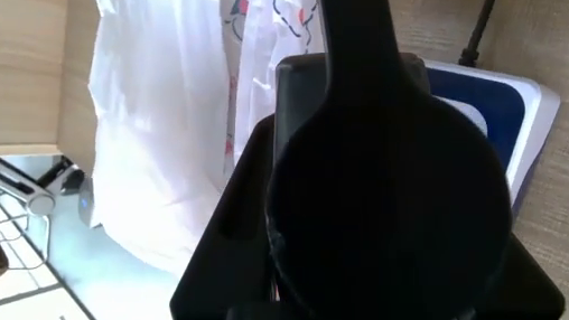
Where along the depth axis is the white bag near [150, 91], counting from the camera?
I'd say 351 mm.
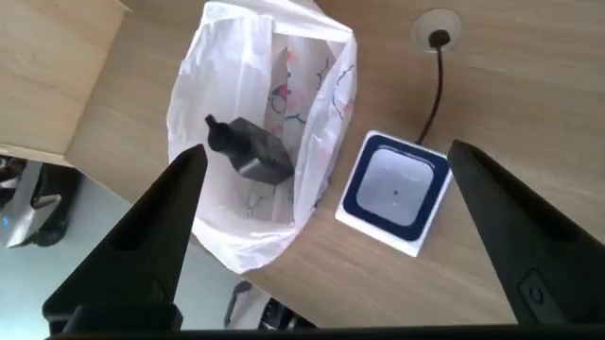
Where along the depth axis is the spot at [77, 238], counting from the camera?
I'd say 1647 mm.
